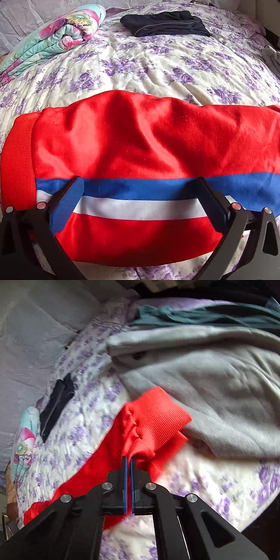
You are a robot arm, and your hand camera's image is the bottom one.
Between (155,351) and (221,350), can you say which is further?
(155,351)

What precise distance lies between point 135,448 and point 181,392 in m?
0.097

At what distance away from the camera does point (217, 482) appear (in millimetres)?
112

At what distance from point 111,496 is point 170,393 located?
14.7 centimetres

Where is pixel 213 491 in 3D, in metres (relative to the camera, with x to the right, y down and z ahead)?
(0.080, 0.073, 0.109)

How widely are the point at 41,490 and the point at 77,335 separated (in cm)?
79.5

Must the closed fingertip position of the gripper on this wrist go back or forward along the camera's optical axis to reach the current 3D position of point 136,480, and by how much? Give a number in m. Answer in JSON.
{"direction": "back", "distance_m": 0.043}

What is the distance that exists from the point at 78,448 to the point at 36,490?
1.111ft

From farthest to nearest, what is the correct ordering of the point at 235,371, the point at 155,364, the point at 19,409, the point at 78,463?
the point at 19,409, the point at 78,463, the point at 155,364, the point at 235,371

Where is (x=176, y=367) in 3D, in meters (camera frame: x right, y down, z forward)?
(0.052, -0.073, 0.170)

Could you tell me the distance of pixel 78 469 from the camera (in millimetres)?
236

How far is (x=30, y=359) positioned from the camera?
0.526 metres

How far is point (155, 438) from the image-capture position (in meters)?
0.129

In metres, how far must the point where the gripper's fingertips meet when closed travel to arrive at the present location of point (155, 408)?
0.062

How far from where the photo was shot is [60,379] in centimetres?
53.6

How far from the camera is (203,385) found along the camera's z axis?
146 millimetres

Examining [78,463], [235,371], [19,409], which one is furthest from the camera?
[19,409]

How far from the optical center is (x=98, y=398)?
340 mm

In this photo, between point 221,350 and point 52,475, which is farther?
point 52,475

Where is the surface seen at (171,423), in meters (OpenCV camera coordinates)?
(0.031, 0.003, 0.129)

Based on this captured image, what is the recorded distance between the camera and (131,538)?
12.2cm

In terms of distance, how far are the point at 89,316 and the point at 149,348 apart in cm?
63.1

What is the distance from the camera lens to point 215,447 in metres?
0.119

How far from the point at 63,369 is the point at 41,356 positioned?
0.660 feet

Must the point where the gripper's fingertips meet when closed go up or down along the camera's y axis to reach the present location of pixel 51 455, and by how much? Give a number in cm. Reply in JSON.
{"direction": "down", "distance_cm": 7.9}

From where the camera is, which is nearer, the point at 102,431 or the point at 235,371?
the point at 235,371

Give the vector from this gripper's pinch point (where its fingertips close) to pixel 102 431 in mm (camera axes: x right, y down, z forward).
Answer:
(-68, -20, 142)
